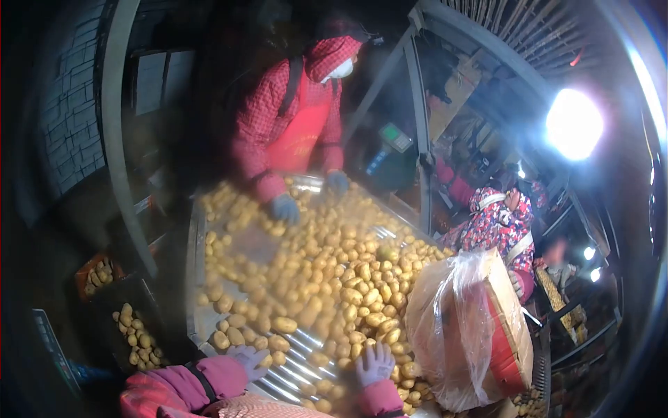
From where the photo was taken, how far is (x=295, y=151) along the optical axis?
0.897m

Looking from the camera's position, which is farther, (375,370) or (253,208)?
(253,208)

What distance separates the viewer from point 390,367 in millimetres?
431

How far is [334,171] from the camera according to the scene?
1.016m

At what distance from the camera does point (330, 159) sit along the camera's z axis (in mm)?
1015

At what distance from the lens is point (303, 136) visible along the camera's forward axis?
2.811 feet

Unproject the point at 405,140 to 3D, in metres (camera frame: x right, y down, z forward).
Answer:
(0.436, -0.467, 1.383)

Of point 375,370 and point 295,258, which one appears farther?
point 295,258

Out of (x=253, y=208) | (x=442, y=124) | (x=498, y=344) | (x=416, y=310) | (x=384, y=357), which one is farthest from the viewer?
(x=442, y=124)

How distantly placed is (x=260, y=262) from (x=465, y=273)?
1.916 ft

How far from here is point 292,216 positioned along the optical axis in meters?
0.761

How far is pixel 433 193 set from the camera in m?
2.580

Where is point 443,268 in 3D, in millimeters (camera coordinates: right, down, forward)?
(306, 181, 576)

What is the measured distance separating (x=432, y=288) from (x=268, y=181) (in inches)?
25.38

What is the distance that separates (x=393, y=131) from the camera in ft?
4.575

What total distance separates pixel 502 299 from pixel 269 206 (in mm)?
769

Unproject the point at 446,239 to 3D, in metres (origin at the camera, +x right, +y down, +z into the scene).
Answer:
(0.635, 0.189, 1.179)

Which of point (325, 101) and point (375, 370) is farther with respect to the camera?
point (325, 101)

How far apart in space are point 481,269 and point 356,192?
0.733 m

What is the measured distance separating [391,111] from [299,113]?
1016mm

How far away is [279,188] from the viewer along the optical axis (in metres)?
0.758

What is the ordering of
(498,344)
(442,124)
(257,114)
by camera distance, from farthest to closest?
1. (442,124)
2. (257,114)
3. (498,344)

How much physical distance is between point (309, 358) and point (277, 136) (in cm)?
76.7
